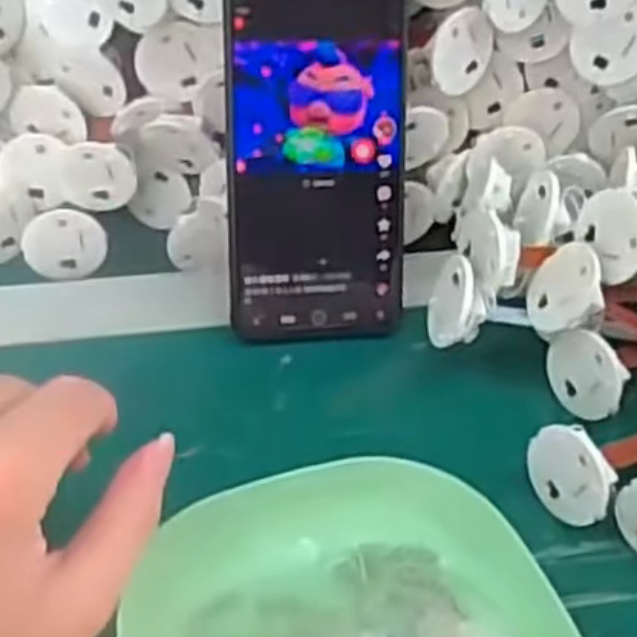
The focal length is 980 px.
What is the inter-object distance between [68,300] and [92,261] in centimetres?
2.3

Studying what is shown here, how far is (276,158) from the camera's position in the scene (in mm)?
417

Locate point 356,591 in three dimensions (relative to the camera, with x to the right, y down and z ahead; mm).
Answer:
(14, 100, 354)

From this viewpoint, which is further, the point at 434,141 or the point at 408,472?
the point at 434,141

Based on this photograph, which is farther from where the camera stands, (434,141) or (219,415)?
(434,141)

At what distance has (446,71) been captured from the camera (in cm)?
45.5

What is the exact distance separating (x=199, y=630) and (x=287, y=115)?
211 mm

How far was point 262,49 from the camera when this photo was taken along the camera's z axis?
40.4cm

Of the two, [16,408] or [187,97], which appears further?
[187,97]

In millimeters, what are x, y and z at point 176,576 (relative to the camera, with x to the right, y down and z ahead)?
(-50, 90, 339)

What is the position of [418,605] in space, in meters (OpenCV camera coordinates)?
(0.036, 0.103, 0.349)

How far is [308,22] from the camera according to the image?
1.337 ft

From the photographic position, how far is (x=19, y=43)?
0.473 m

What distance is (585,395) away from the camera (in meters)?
0.417

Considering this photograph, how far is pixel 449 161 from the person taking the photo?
48.5cm

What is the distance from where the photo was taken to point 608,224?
1.369ft

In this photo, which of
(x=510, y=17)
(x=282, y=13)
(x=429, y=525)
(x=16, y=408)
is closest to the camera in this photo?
(x=16, y=408)

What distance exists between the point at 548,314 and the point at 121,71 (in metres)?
0.229

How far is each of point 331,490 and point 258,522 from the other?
3.0cm

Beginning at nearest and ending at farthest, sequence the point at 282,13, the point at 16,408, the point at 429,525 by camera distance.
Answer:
1. the point at 16,408
2. the point at 429,525
3. the point at 282,13

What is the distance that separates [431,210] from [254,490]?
0.188 meters

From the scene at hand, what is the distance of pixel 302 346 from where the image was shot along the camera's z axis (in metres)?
0.440

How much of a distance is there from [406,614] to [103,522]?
0.125 meters
